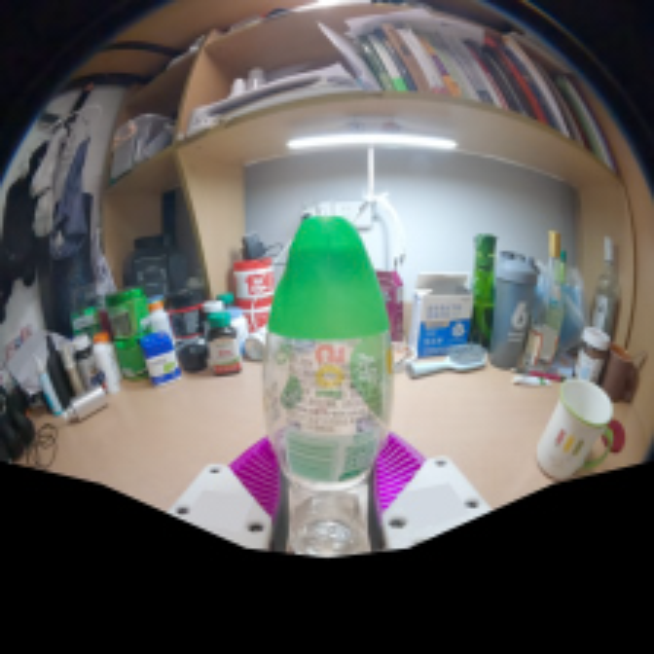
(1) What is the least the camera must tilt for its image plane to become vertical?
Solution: 19°
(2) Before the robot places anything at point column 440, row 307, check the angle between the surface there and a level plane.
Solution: 87°
